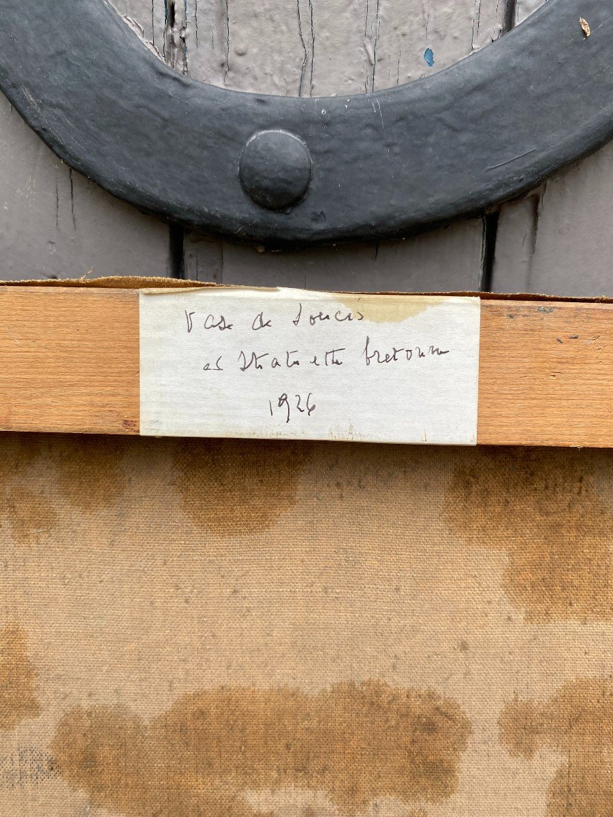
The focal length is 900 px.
> How much does the aged paper at [309, 366] measure along its longest side? Reply in plain English.
That's around 10.1cm.
